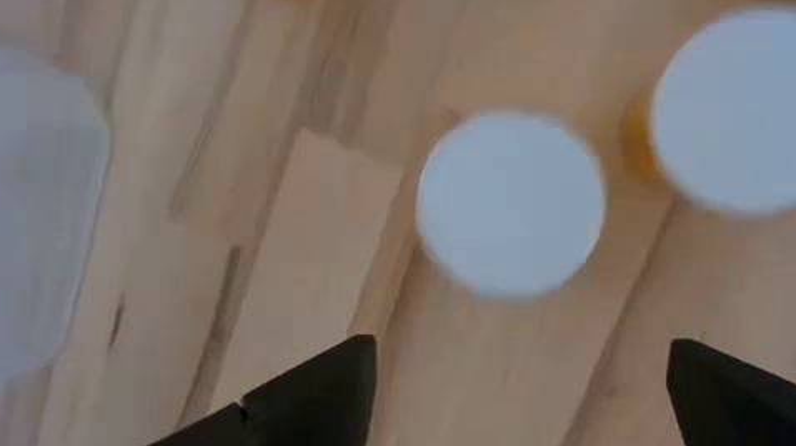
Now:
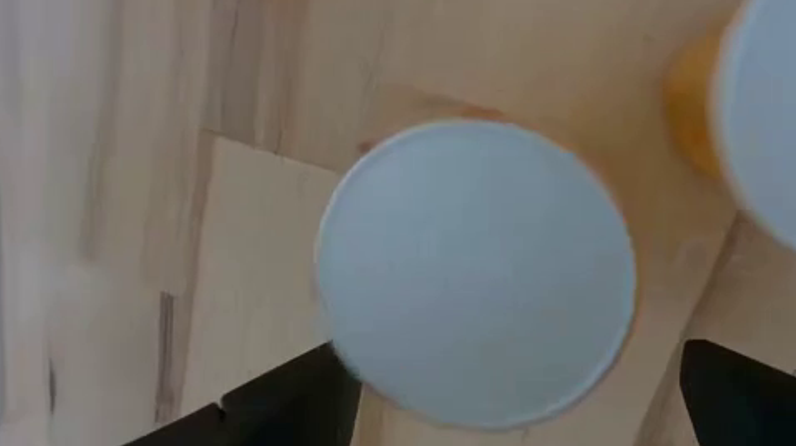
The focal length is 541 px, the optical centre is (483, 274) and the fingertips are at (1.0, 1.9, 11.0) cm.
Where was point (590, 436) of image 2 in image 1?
[554, 377]
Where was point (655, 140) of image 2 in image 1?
[616, 158]
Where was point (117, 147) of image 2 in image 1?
[219, 130]
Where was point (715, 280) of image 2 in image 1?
[650, 262]
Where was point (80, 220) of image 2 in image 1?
[176, 182]
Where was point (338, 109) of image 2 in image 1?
[396, 117]
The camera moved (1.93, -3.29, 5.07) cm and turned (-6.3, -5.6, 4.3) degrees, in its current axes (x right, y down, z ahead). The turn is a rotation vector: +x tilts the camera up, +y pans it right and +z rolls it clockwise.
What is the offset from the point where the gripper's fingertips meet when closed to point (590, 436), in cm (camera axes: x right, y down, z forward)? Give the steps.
In image 1: (554, 377)
Lens distortion: small
With the camera's turn undone = (554, 377) rotated by (6.3, 5.6, -4.3) degrees = (613, 310)
Parallax in y = 310 − 436 = -126 px
Pixels from centre = 310 − 274 = 36 px
Depth = (focal length × move down − pixels from centre × move ahead) ÷ parallax = (541 × (-3.29) − 36 × 5.07) ÷ (-126) = (-1779.89 − 182.52) ÷ (-126) = -1962.41 ÷ (-126) = 15.6 cm
Right of the camera = (x − centre x) × depth ÷ focal length = (590 − 483) × 15.6 ÷ 541 = 3.1 cm
Down from the camera = (y − centre y) × depth ÷ focal length = (436 − 274) × 15.6 ÷ 541 = 4.7 cm
Offset = (right, down, depth) − fingertips = (3.1, 4.7, 15.6) − (1.0, 1.9, 11.0) = (2.1, 2.8, 4.6) cm
Would closing now pinch that exact spot? no
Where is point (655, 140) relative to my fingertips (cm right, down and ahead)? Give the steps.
In image 1: (616, 158)
Lens distortion: small
With the camera's turn undone = (616, 158) rotated by (6.3, 5.6, -4.3) degrees = (667, 77)
Parallax in y = 77 − 140 = -63 px
Pixels from centre = 77 − 274 = -197 px
Depth = (focal length × move down − pixels from centre × move ahead) ÷ parallax = (541 × (-3.29) − (-197) × 5.07) ÷ (-63) = (-1779.89 − (-998.79)) ÷ (-63) = -781.1 ÷ (-63) = 12.4 cm
Right of the camera = (x − centre x) × depth ÷ focal length = (655 − 483) × 12.4 ÷ 541 = 3.9 cm
Down from the camera = (y − centre y) × depth ÷ focal length = (140 − 274) × 12.4 ÷ 541 = -3.1 cm
Offset = (right, down, depth) − fingertips = (3.9, -3.1, 12.4) − (1.0, 1.9, 11.0) = (2.9, -5.0, 1.4) cm
Would closing now pinch that exact spot? no
